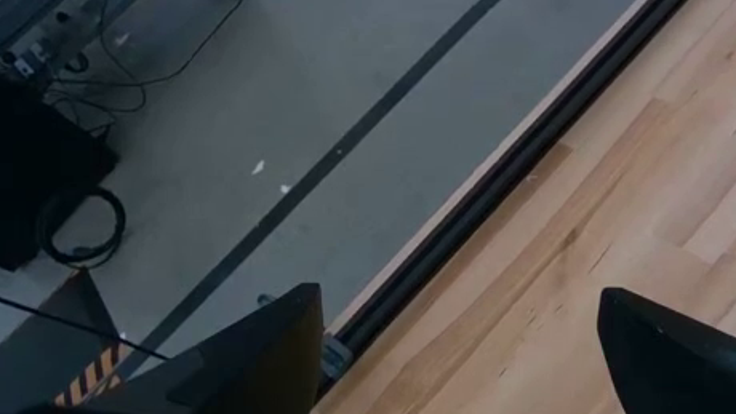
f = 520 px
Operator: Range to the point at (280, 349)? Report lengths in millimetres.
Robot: 81
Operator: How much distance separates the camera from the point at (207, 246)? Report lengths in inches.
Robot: 70.8
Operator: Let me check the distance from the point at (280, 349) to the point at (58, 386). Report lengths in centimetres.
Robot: 204.8
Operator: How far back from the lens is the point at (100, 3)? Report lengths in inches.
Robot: 105.8
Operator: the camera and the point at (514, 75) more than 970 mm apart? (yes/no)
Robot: Yes.
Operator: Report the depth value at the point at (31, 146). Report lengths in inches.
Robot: 81.7
